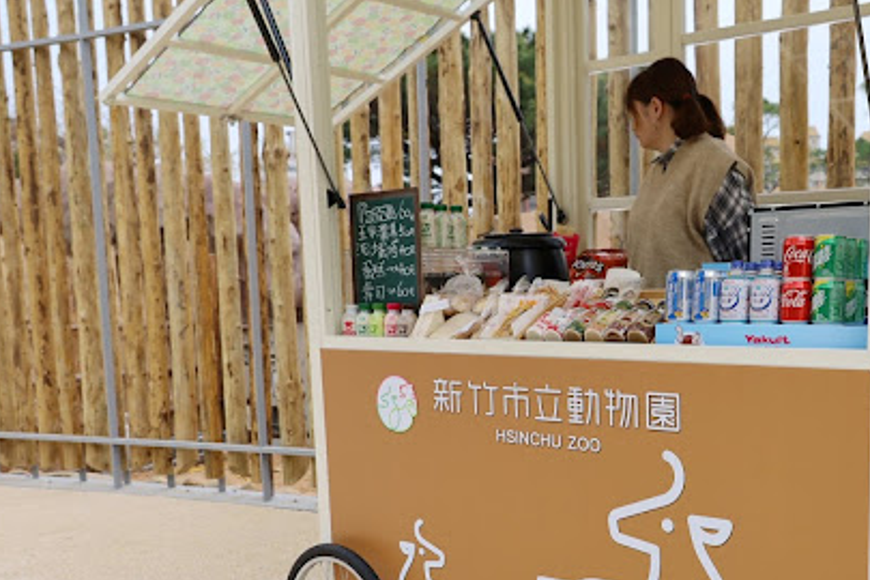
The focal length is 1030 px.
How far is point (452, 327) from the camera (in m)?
2.740
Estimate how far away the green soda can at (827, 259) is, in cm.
213.1
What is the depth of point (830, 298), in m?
2.111
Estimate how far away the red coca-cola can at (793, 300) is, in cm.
215.2
